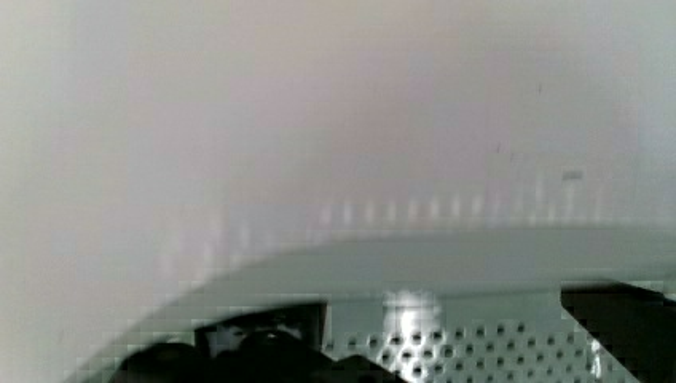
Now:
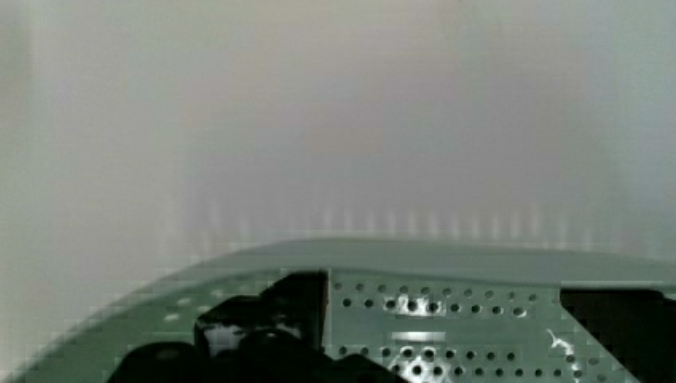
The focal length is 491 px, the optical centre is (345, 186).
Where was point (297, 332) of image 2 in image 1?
on the gripper
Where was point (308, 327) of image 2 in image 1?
on the gripper
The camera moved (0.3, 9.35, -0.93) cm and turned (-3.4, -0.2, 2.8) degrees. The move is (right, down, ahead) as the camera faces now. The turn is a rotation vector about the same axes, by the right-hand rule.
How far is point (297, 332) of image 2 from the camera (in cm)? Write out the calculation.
In image 1: it moves with the camera, so can't triangulate
Estimated depth ≈ 11.0 cm
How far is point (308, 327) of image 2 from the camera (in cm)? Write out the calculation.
In image 1: it moves with the camera, so can't triangulate
Estimated depth ≈ 11.5 cm
